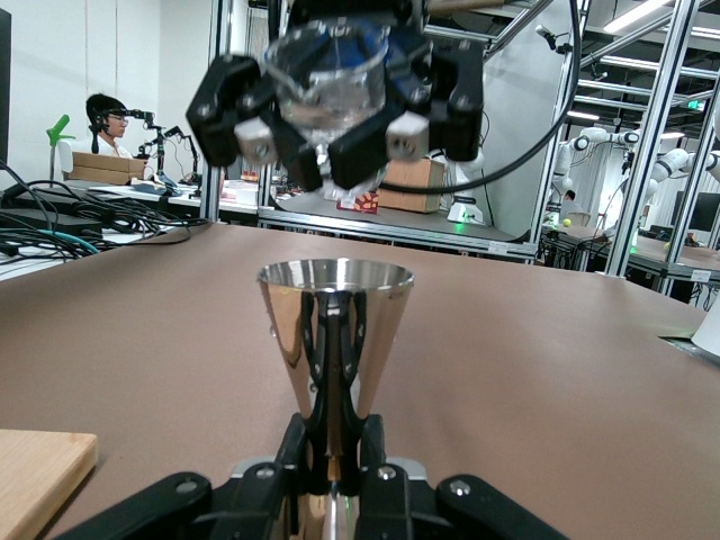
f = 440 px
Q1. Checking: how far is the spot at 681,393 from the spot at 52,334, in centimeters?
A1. Around 65.4 cm.

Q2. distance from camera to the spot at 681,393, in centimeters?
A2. 47.8 cm, roughly.

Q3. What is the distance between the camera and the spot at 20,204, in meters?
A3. It's about 0.893 m away.

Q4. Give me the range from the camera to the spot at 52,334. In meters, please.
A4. Approximately 0.408 m.

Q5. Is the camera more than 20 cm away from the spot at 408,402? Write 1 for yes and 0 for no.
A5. 1

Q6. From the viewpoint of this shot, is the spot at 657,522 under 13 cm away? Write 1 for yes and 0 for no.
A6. 0

